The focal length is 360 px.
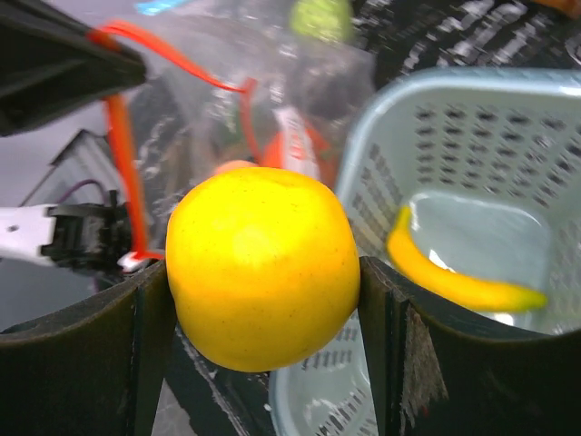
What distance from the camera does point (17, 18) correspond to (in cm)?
16.6

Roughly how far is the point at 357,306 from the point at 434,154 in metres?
0.25

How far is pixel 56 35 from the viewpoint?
0.17m

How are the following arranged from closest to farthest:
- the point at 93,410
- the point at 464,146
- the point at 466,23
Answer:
the point at 93,410 < the point at 464,146 < the point at 466,23

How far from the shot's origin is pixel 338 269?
0.12 m

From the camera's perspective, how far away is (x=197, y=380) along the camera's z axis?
0.45m

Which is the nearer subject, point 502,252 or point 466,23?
point 502,252

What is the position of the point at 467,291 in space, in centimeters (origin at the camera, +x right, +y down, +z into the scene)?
(16.6, 6.6, 33.4)

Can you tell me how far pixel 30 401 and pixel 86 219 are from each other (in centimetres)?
41.1

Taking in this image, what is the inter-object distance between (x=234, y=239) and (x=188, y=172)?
468mm

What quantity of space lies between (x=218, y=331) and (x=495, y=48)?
0.48 metres

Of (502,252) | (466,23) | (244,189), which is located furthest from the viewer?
(466,23)

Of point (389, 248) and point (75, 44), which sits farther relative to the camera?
point (389, 248)

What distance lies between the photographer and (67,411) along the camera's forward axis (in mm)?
67

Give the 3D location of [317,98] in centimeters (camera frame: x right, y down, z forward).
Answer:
(3.1, -14.6, 42.3)

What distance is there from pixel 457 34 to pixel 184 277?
492 millimetres

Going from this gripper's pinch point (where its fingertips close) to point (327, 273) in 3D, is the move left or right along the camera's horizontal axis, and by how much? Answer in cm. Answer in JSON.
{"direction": "right", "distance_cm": 2.0}

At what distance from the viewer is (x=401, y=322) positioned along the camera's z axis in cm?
9.7

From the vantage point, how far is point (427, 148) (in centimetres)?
32.6

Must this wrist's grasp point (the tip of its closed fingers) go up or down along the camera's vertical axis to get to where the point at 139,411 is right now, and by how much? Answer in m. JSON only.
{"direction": "down", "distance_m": 0.036}

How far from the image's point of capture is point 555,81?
230 millimetres

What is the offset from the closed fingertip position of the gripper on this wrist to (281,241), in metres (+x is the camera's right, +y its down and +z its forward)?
(0.005, -0.011, -0.036)

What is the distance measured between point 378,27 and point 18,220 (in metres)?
0.52

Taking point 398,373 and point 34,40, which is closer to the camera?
point 398,373

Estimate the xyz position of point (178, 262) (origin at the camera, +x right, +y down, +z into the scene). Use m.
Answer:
(-0.037, 0.014, 0.118)

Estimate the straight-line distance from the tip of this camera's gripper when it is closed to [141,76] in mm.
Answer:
140

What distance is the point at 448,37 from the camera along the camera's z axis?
456mm
